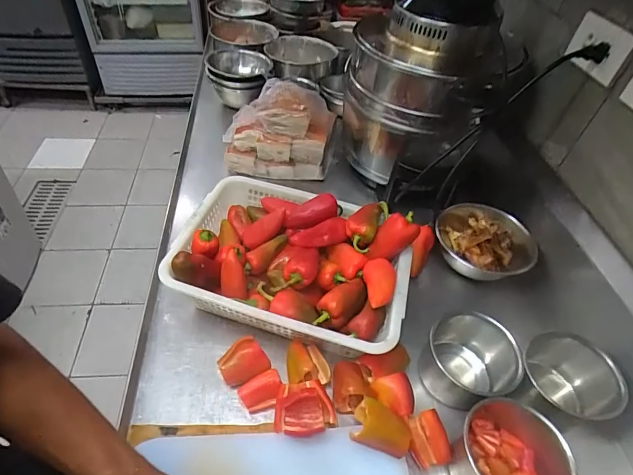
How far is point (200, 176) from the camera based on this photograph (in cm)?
114.1

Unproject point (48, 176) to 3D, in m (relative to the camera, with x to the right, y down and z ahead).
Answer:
(-1.583, -0.360, 2.200)

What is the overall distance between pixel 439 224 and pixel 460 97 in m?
0.23

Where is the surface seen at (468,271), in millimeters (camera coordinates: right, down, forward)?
(259, 59, 696)

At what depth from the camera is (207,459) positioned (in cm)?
46.5

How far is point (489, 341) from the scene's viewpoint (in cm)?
57.8

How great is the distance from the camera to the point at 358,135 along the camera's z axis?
85.1 centimetres

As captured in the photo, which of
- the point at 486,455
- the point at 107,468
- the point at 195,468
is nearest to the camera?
the point at 107,468

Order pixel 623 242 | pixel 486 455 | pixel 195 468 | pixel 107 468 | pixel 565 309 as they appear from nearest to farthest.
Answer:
1. pixel 107 468
2. pixel 195 468
3. pixel 486 455
4. pixel 623 242
5. pixel 565 309

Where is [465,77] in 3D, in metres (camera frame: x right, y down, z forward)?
(0.250, -0.270, 0.682)

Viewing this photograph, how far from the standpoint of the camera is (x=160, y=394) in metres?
0.53

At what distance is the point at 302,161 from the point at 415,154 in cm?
23.5

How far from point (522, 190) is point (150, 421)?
2.726 feet

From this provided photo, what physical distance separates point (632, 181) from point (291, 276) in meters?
0.51

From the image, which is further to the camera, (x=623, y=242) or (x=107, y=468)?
(x=623, y=242)

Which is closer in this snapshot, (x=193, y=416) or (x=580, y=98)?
(x=193, y=416)

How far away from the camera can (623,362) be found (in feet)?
1.96

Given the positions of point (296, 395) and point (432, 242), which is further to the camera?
point (432, 242)

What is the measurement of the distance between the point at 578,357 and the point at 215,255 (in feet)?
1.73

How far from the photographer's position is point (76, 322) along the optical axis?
152.5 centimetres

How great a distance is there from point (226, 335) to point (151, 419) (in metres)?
0.15

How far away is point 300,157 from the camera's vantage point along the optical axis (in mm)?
846

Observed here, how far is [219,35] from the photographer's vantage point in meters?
1.33
